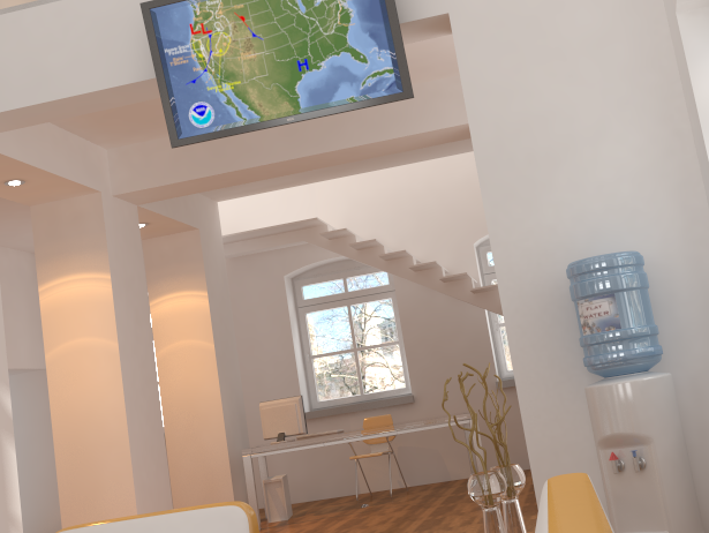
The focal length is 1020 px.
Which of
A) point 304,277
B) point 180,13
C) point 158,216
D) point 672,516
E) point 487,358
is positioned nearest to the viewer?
point 672,516

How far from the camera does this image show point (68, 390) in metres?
8.20

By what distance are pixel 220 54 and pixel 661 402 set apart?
9.63 ft

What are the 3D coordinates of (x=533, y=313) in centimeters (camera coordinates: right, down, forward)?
(92, 24, 528)

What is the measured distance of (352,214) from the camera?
478 inches

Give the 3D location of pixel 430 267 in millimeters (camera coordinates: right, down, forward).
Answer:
(822, 4, 11024)

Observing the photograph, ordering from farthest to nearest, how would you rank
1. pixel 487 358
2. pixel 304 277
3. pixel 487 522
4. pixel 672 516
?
pixel 304 277 > pixel 487 358 > pixel 487 522 > pixel 672 516

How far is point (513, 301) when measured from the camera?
530cm

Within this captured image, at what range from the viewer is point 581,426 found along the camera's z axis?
517 cm

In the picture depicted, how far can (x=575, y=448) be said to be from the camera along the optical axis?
5.17 metres

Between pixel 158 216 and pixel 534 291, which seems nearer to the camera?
pixel 534 291

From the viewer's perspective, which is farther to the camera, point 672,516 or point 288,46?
point 288,46

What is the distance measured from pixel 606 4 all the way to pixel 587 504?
3.59 metres

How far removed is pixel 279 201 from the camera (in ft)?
40.5

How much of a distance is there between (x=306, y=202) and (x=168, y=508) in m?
4.71

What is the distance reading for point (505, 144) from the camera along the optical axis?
17.7 ft

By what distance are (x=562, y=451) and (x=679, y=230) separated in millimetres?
1270

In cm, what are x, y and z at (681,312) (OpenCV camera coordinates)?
(165, 23, 512)

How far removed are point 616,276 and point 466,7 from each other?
5.73 ft

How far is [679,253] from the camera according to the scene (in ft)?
16.9

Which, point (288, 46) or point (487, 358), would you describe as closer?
point (288, 46)

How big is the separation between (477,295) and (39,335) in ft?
17.3

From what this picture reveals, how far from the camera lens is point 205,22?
220 inches
